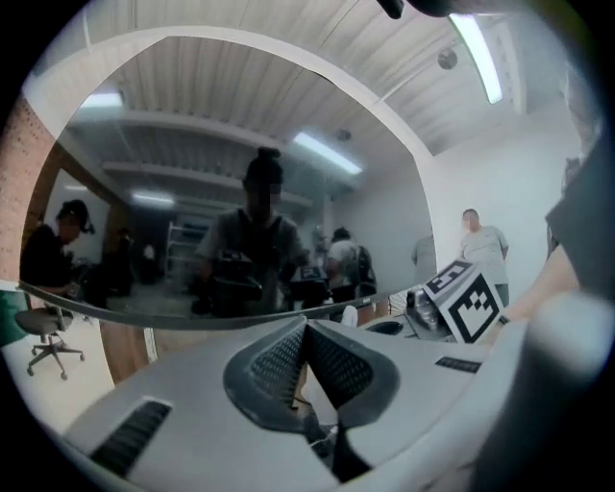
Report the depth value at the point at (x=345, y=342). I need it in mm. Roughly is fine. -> approx. 71 mm
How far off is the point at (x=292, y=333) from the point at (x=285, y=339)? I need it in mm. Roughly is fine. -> approx. 8 mm
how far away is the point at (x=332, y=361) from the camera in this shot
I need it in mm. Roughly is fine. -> approx. 73 mm
